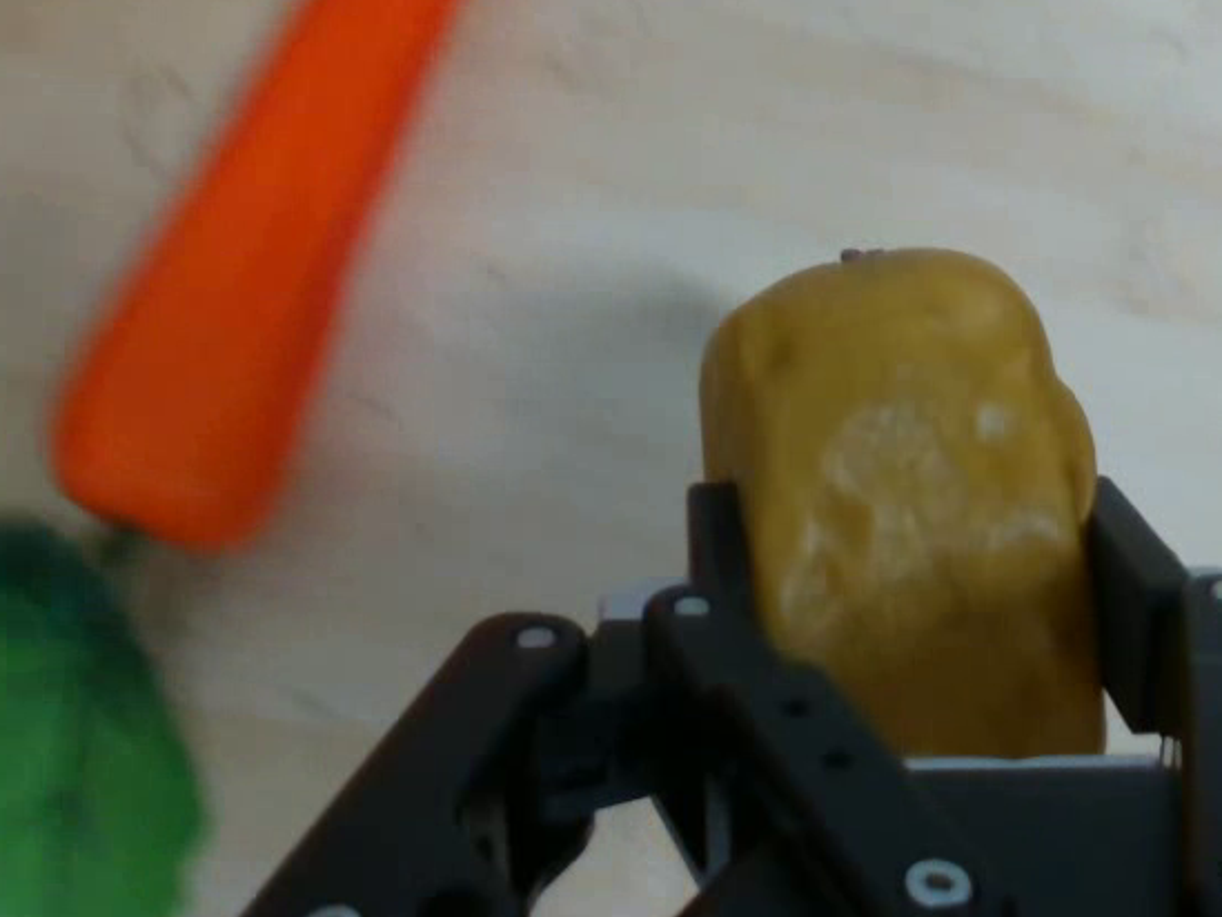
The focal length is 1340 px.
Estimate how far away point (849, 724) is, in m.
0.115
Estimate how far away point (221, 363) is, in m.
0.252
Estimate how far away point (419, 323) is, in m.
0.287
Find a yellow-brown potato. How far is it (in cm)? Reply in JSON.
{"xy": [907, 477], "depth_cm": 16.8}
